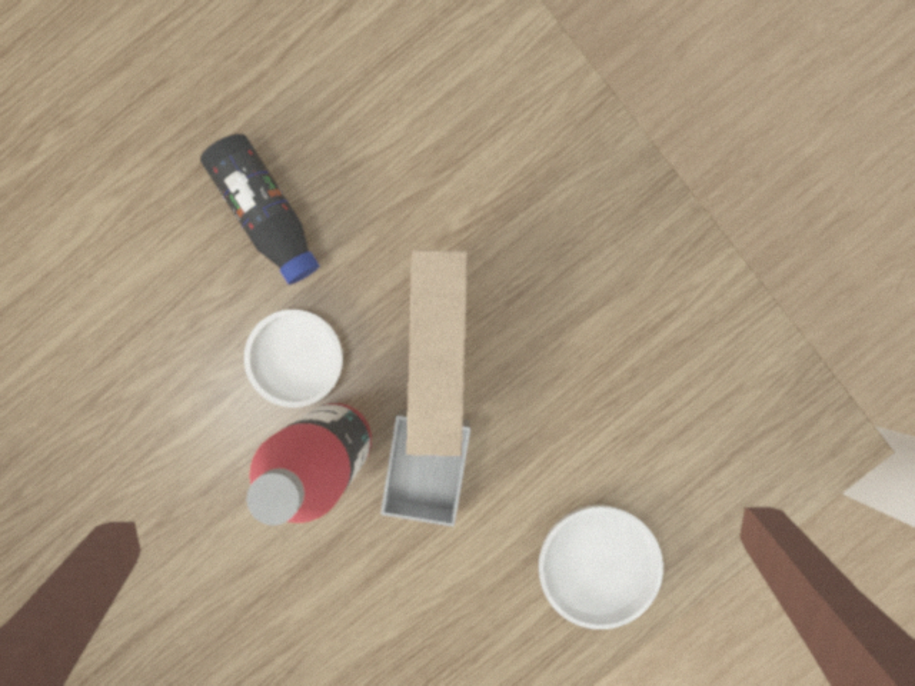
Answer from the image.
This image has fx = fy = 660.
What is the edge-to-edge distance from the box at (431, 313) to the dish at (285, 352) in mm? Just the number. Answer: 70
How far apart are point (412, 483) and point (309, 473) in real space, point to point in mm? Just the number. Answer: 173
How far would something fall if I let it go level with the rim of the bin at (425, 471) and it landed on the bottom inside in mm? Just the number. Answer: 39
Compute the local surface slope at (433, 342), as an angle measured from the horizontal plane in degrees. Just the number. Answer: 0
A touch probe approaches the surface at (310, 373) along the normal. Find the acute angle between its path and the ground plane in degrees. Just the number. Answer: 90
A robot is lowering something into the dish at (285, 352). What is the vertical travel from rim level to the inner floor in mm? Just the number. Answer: 12
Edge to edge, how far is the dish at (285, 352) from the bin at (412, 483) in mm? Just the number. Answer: 58
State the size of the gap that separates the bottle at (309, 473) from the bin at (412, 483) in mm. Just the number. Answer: 20
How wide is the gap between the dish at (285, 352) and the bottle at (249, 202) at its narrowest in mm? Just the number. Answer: 21
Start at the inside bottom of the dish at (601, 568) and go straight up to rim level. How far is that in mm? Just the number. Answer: 15
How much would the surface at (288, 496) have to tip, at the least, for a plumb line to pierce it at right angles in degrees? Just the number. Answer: 0
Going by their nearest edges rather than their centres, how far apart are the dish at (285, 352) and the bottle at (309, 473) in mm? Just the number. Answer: 5
